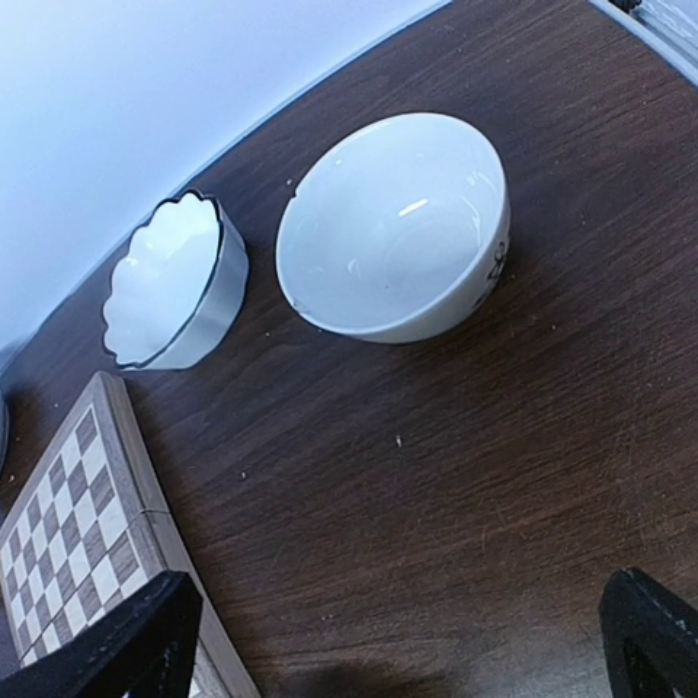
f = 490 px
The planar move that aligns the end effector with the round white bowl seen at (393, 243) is 0.2 cm left and 3.3 cm up.
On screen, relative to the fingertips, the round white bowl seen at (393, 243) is higher.
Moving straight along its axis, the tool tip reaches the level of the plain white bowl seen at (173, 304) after 28.0 cm.
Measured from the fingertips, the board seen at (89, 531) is 32.8 cm away.
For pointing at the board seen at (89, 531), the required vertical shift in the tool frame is down.
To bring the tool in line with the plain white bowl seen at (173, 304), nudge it left.
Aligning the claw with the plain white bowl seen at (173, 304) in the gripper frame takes 17.4 cm left and 2.8 cm down.
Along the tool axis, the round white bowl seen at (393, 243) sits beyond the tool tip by 19.7 cm.
